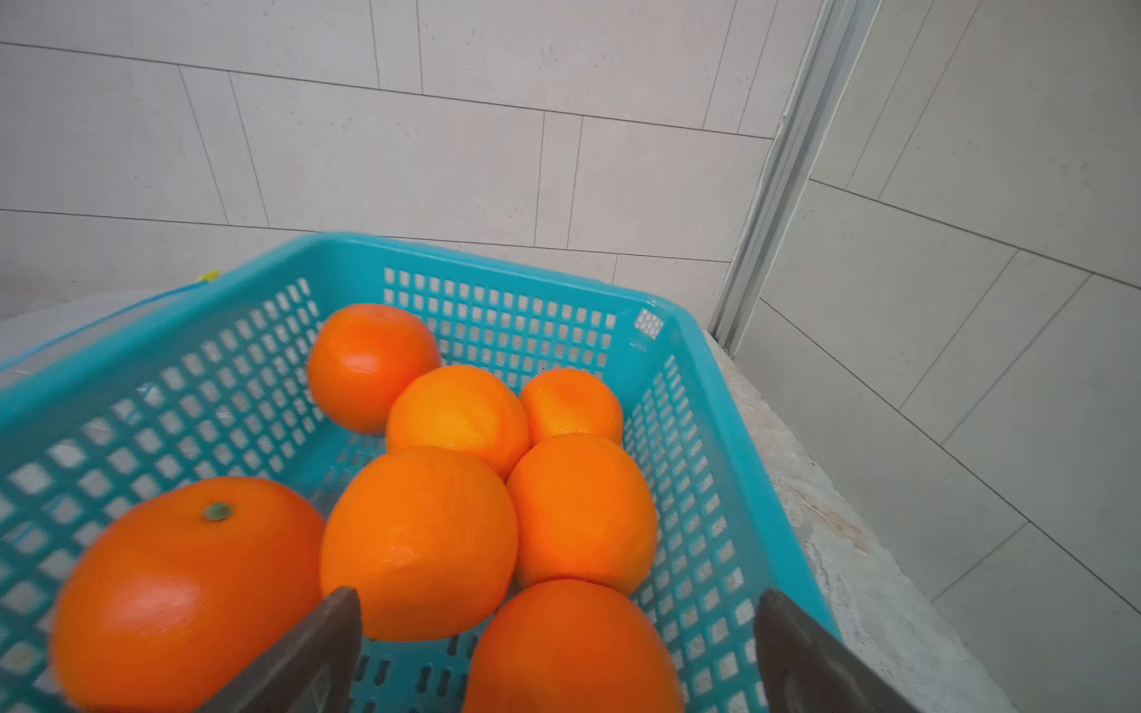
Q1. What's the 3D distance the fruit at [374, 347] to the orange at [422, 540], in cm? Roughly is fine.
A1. Somewhere around 12cm.

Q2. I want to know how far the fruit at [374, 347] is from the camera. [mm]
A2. Looks like 219mm.

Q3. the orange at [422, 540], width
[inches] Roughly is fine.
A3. 3in, roughly.

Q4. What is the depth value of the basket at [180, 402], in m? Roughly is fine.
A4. Roughly 0.18m.

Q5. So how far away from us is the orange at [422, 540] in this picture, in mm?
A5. The camera is 138mm from the orange at [422, 540].

